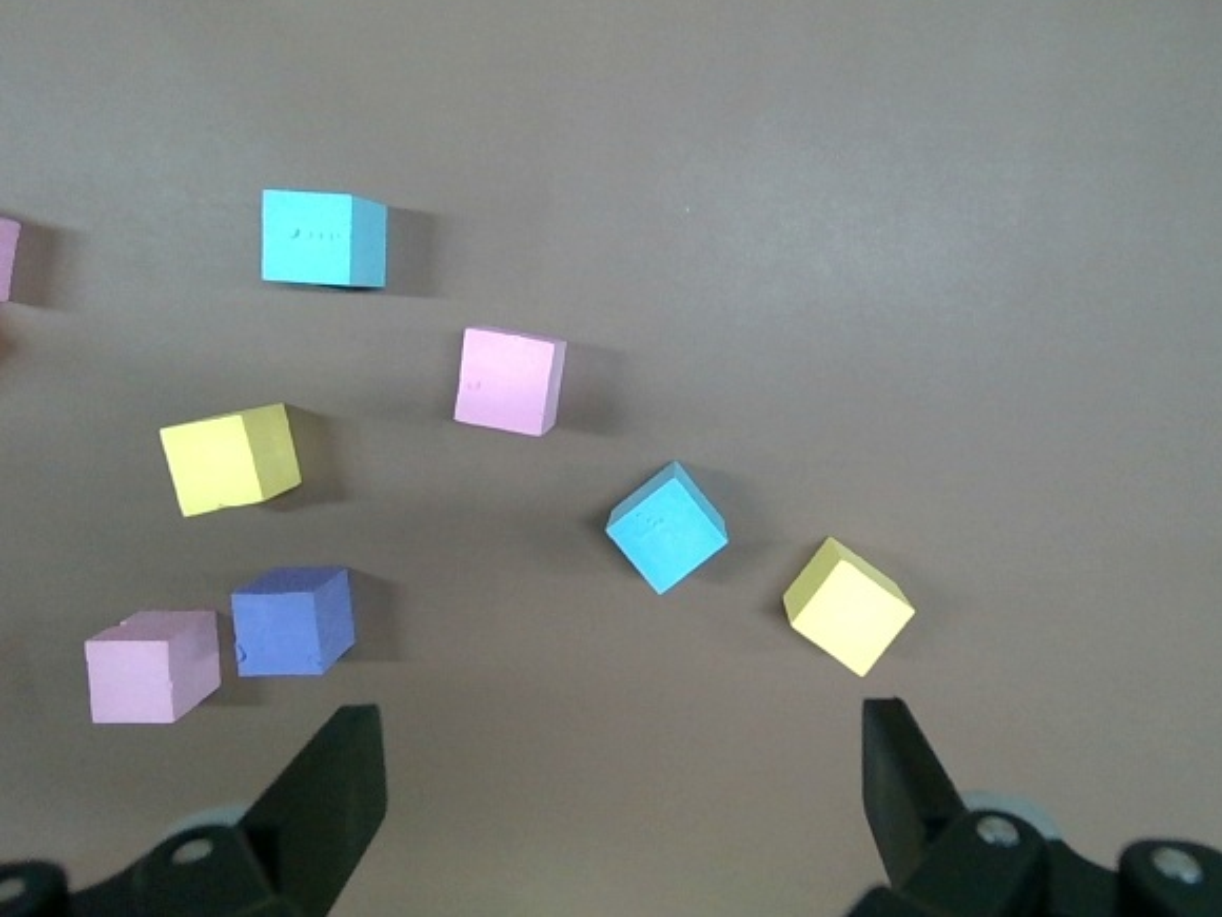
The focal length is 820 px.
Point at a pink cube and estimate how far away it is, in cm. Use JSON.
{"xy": [508, 369], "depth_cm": 53.8}
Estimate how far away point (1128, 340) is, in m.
0.585
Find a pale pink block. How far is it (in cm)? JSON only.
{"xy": [7, 226], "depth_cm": 58.4}
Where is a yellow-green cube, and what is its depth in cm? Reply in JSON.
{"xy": [845, 606], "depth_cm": 55.6}
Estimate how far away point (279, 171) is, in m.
0.581
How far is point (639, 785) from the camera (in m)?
0.639
